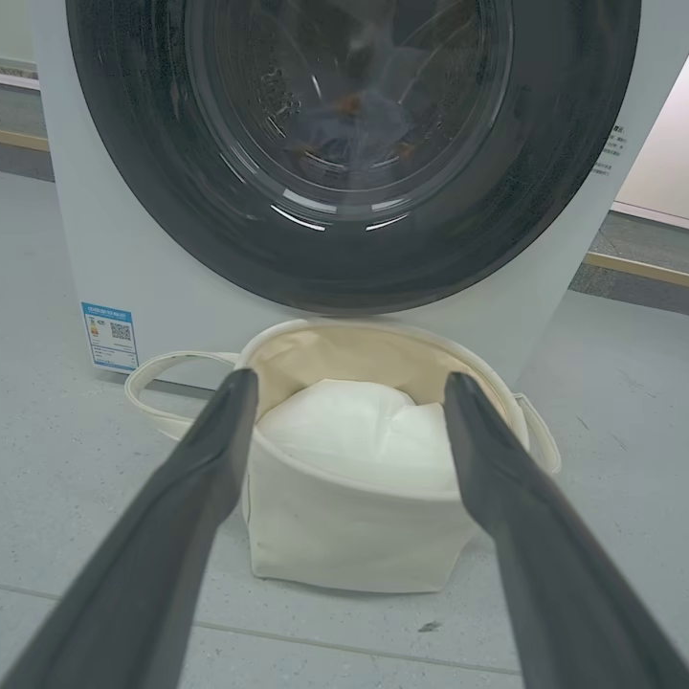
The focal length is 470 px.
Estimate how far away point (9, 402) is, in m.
0.621
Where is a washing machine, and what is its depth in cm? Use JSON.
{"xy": [336, 159], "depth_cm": 57.3}
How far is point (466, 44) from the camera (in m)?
0.438
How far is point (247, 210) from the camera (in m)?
0.489
